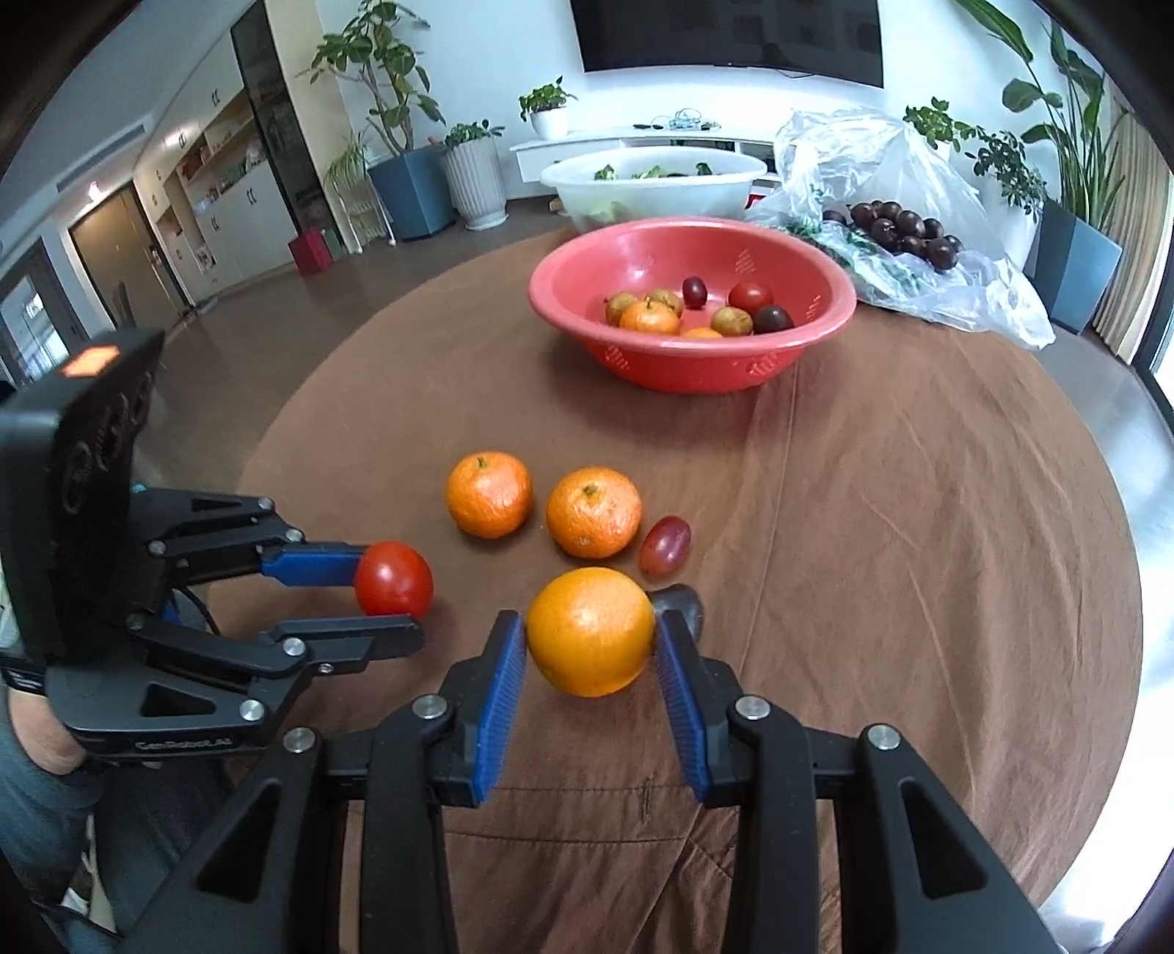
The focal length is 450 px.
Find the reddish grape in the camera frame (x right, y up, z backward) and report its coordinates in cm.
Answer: [3.0, -1.4, -17.4]
